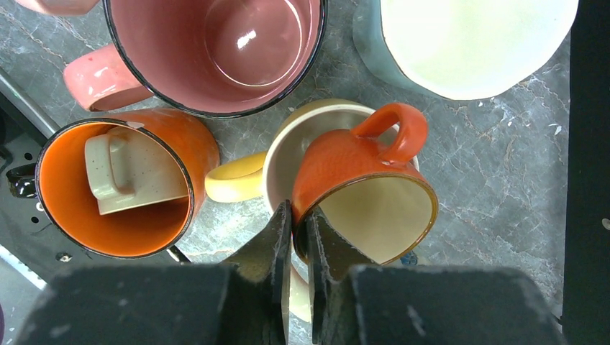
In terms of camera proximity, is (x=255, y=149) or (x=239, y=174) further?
(x=255, y=149)

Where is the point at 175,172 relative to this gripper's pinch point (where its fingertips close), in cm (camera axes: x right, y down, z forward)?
(-8.0, -1.7, 4.7)

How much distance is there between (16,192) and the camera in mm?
253

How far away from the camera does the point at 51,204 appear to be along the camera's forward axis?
0.179 m

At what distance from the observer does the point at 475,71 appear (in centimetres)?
13.9

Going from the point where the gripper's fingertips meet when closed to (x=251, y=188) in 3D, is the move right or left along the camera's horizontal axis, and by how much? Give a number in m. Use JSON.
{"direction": "left", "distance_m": 0.026}

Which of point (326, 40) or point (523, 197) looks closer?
point (326, 40)

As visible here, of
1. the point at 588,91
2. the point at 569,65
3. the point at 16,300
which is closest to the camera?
the point at 588,91

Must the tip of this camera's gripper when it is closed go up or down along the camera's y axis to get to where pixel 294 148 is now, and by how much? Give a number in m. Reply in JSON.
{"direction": "up", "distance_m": 0.030}

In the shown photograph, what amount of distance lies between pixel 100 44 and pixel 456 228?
0.331 m

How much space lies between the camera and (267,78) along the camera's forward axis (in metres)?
0.231

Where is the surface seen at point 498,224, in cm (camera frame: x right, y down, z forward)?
(17.9, 4.7, 28.3)

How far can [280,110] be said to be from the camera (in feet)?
0.813

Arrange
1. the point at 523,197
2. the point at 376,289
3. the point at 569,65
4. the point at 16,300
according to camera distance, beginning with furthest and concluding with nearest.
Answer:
1. the point at 16,300
2. the point at 523,197
3. the point at 569,65
4. the point at 376,289

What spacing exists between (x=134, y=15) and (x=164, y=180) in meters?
0.098

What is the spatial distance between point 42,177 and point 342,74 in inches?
8.05

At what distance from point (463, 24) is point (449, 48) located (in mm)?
18

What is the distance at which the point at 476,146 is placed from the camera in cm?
26.0

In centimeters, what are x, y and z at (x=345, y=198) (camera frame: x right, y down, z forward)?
(2.2, 1.3, 16.6)

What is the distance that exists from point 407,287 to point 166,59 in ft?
0.500

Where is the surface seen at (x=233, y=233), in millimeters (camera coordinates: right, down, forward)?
(-63, 54, 282)

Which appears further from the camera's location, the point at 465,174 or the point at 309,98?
the point at 465,174

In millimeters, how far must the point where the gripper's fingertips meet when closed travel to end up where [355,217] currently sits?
34

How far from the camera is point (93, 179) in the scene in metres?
0.167

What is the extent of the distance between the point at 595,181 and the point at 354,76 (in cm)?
18.8

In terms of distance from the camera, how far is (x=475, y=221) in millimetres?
282

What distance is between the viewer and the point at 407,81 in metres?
0.146
